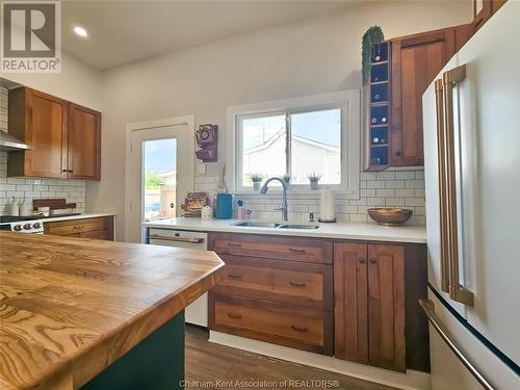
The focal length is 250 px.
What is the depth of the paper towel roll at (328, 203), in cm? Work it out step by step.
Edge pixels: (325, 188), (327, 222)
Actual size ≈ 29.8 cm
Size in pixels = √((327 − 325)² + (222 − 188)²) = 34 px
Depth = focal length × actual size ÷ size in pixels = 250 × 29.8 ÷ 34 = 219.1 cm
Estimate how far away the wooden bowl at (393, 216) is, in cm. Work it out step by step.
Edge pixels: (368, 214), (412, 214)
Actual size ≈ 33.6 cm
Size in pixels = 412 − 368 = 44 px
Depth = focal length × actual size ÷ size in pixels = 250 × 33.6 ÷ 44 = 190.9 cm
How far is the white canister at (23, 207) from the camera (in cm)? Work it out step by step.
Edge pixels: (22, 198), (24, 216)
Actual size ≈ 19.6 cm
Size in pixels = √((24 − 22)² + (216 − 198)²) = 18 px
Depth = focal length × actual size ÷ size in pixels = 250 × 19.6 ÷ 18 = 272.2 cm
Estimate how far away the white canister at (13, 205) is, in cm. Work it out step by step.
Edge pixels: (12, 196), (12, 216)
Actual size ≈ 20.4 cm
Size in pixels = 216 − 196 = 20 px
Depth = focal length × actual size ÷ size in pixels = 250 × 20.4 ÷ 20 = 255.0 cm
